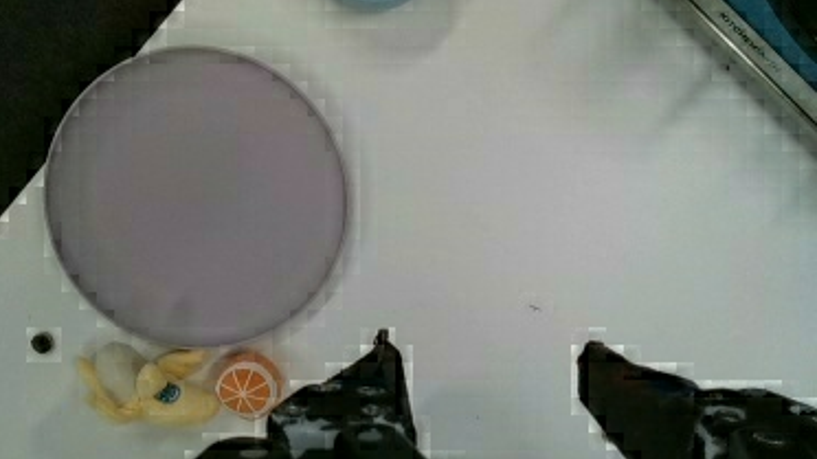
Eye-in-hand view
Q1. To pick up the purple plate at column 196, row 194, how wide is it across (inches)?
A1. about 9.0 in

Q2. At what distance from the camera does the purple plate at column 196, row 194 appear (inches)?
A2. about 20.9 in

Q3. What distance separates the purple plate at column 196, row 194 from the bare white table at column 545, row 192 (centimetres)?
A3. about 28.4 cm

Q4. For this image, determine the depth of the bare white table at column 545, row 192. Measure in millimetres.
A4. about 565 mm

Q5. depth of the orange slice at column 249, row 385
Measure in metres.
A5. about 0.535 m

